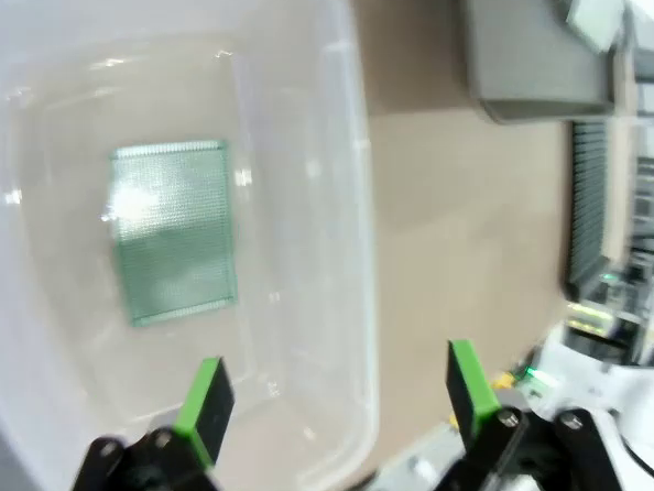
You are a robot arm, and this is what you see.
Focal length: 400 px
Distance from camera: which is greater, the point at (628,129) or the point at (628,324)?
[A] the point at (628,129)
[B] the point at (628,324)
[B]
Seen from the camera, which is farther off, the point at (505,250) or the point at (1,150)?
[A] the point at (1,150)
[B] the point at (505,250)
[B]
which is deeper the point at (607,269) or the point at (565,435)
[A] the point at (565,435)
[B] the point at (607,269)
[B]
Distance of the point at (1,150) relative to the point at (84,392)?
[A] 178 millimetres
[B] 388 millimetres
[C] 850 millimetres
[A]
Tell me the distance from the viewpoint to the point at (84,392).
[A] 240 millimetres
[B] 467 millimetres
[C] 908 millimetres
[A]
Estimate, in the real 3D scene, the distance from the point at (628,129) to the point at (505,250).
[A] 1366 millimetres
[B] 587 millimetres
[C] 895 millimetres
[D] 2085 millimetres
[B]
